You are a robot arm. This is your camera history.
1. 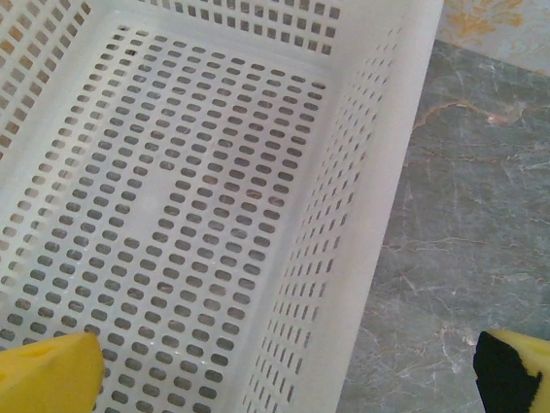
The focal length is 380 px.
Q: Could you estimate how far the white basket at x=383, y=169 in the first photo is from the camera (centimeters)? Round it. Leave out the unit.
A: 15
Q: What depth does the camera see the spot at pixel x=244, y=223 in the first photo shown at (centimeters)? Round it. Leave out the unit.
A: 26
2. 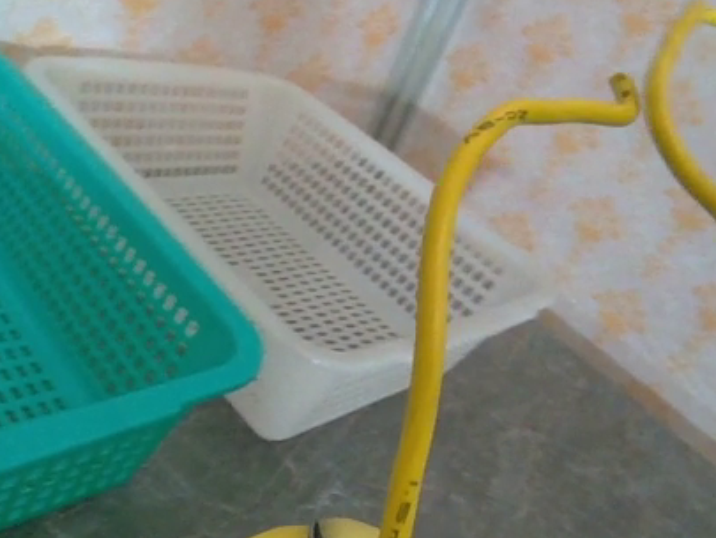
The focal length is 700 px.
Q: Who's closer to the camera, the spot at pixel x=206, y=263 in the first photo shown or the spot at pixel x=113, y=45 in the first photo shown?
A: spot at pixel x=206, y=263 in the first photo shown
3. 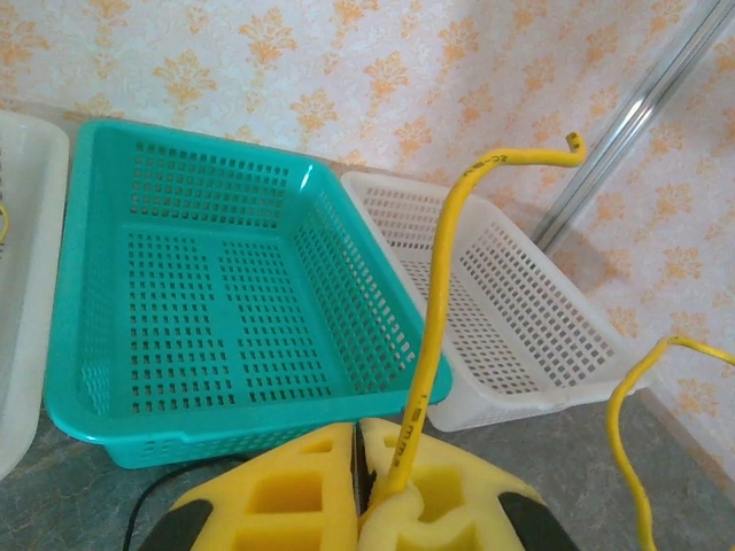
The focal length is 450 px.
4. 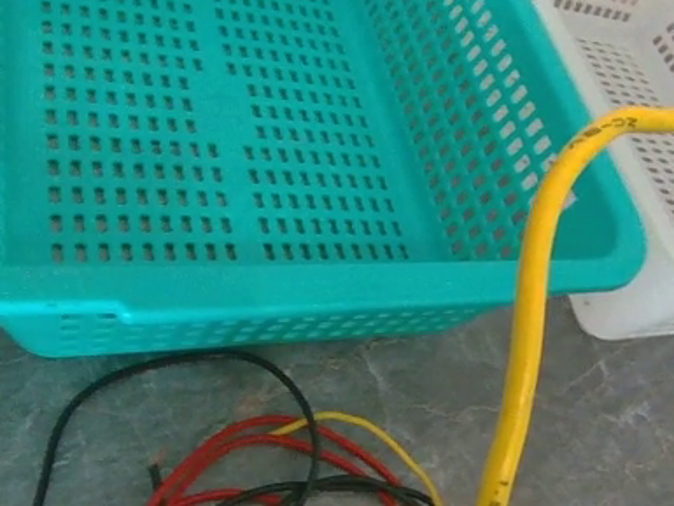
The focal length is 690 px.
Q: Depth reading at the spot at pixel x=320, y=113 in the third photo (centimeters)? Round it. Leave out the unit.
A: 53
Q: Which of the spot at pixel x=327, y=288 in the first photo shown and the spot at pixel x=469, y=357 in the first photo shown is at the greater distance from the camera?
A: spot at pixel x=469, y=357 in the first photo shown
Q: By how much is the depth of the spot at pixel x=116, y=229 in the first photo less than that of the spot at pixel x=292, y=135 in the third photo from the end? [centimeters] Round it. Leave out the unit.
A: 40
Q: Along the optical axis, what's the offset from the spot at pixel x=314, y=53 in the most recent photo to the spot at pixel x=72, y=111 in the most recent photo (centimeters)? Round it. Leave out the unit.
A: -8
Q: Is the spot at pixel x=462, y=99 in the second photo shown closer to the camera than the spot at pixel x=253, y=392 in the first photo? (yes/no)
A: No
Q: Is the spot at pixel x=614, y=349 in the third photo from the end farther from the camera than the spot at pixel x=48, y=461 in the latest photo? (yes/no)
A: Yes
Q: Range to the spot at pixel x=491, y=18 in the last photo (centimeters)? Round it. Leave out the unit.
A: 35
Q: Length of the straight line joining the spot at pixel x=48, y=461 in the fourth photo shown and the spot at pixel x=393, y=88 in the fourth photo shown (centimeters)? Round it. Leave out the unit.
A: 27
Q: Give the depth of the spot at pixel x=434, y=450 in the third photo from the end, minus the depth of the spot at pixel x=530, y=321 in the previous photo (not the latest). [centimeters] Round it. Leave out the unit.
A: -11
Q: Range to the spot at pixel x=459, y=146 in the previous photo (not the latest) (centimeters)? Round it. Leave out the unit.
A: 63
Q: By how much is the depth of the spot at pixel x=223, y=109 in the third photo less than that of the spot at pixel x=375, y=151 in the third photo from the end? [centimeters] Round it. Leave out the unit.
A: 12
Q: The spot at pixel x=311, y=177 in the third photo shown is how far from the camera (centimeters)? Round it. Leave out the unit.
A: 54
